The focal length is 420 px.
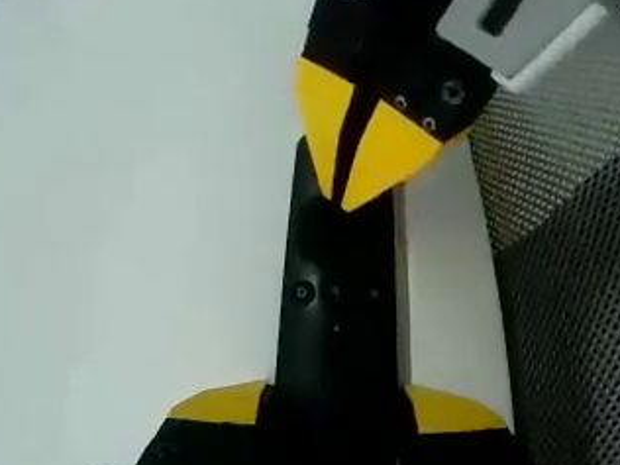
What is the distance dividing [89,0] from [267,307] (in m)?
0.290

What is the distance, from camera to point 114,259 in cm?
16.1

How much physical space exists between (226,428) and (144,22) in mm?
254

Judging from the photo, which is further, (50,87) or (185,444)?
(50,87)

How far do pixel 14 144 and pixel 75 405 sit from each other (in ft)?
0.514

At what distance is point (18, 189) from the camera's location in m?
0.182

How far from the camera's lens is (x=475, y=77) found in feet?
0.285

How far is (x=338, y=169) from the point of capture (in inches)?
5.06

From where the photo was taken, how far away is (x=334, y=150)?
12.5 centimetres

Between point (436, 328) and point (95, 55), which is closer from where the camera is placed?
point (436, 328)

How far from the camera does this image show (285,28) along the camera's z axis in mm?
219

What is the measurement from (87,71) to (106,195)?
103 millimetres

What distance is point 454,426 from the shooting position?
0.273ft

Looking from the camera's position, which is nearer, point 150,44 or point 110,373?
point 110,373

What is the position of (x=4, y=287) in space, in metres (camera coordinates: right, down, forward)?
(-0.145, 0.031, 0.157)

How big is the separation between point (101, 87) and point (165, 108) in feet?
0.180

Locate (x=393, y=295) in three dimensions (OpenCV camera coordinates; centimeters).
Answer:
(2.4, 1.9, 11.9)

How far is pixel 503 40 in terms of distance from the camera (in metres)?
0.075

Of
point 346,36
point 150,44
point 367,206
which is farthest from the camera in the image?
point 150,44

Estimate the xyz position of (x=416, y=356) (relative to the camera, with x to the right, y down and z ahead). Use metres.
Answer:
(0.036, 0.044, 0.137)

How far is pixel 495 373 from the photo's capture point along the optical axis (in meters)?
0.131

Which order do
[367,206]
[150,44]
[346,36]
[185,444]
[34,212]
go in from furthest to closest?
[150,44], [34,212], [367,206], [346,36], [185,444]

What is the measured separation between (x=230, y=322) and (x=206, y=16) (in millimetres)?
192
